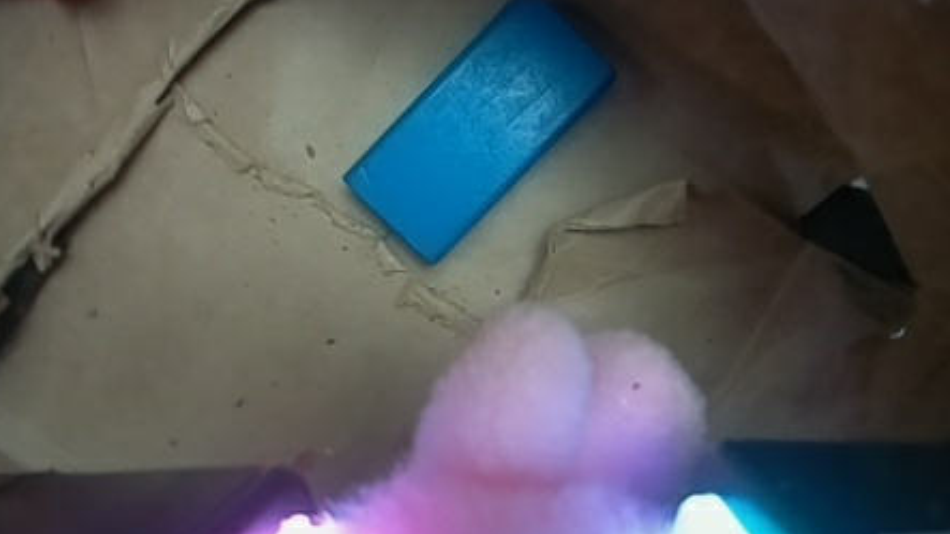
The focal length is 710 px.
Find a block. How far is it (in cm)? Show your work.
Pixel: (479, 123)
Endpoints: (384, 225), (576, 28)
Size in the image = sqrt((576 - 384)^2 + (225 - 28)^2) = 275 px
Real size ≈ 7.0 cm
Depth = focal length * real size / size in the image = 710 * 7.0 / 275 = 18.1 cm
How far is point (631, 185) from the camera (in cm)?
18.7
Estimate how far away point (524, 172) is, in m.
0.182
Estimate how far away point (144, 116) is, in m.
0.186
